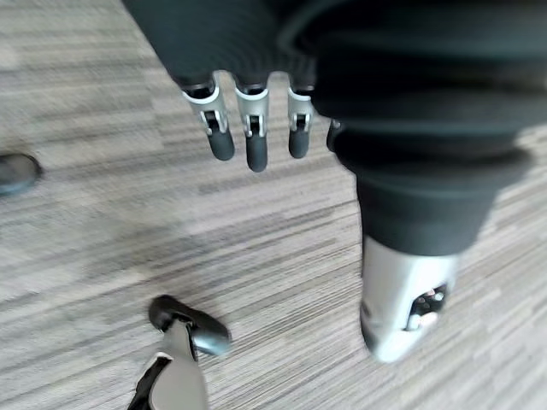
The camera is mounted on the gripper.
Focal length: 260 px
Question: Camera distance of the spot at 261,68? Use cm. Round it.
Answer: Approximately 11 cm.

Question: Can you estimate how far the spot at 337,257 is from the spot at 454,282? Use cm. Round it.
Answer: I get 48 cm.

Question: Looking at this photo, is the spot at 440,49 or the spot at 337,257 farther from where the picture was taken?
Answer: The spot at 337,257 sits farther back.

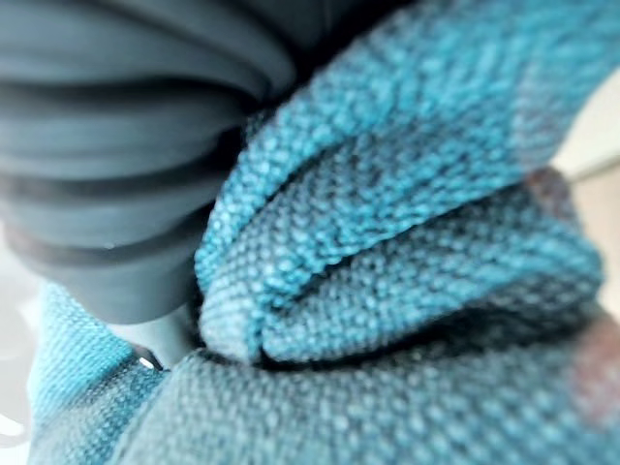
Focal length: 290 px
Question: Camera distance of the spot at 436,260? Use cm. Round it.
Answer: Approximately 4 cm.

Question: Can you estimate how far the spot at 309,85 is from the spot at 165,428? Use cm. Round it.
Answer: I get 6 cm.

Question: Looking at this photo, is the spot at 165,428 or the spot at 95,110 farther from where the picture was taken?
Answer: The spot at 165,428 sits farther back.

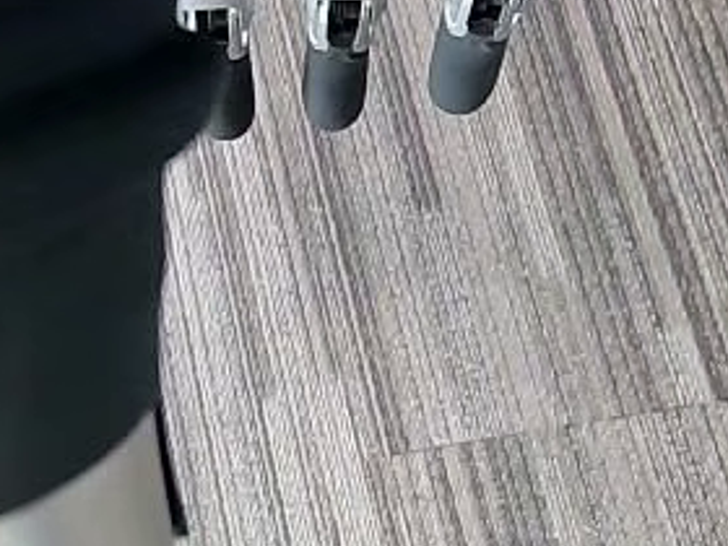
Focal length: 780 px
Question: Camera distance of the spot at 388,279? Use cm. Round it.
Answer: Approximately 65 cm.

Question: Can you estimate how far the spot at 352,263 is from the spot at 276,263? Use cm. Round it.
Answer: I get 7 cm.

Question: Looking at this photo, is the spot at 115,365 or the spot at 575,508 farther from where the picture was taken?
Answer: The spot at 575,508 sits farther back.

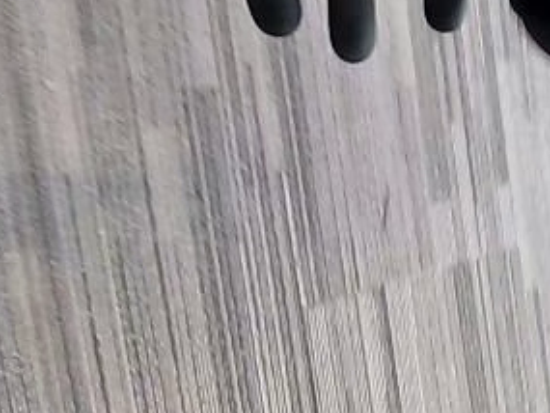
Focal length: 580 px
Question: Camera distance of the spot at 217,325? Use cm. Round it.
Answer: Approximately 65 cm.

Question: Can you estimate how far the spot at 477,329 is from the spot at 213,408? Use cm. Round it.
Answer: I get 35 cm.

